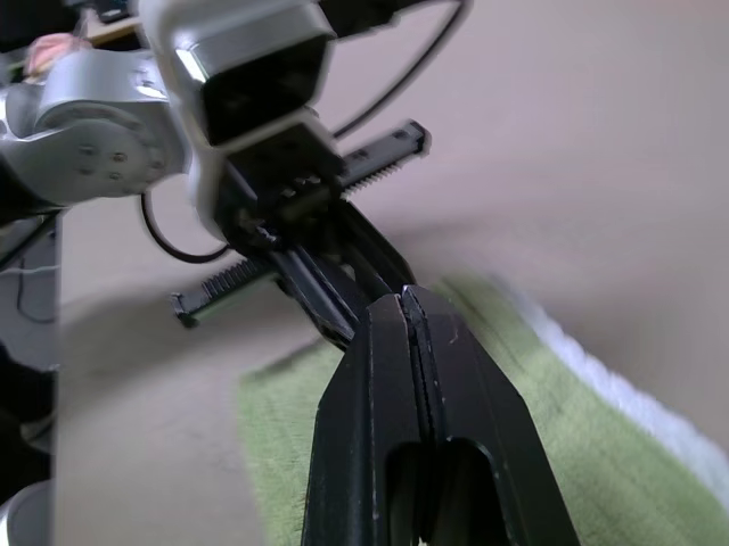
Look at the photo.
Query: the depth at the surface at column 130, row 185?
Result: 221 mm.
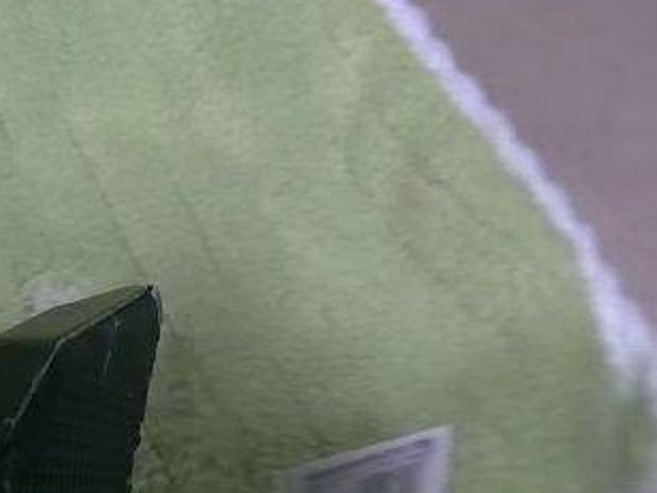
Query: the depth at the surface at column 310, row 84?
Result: 157 mm.
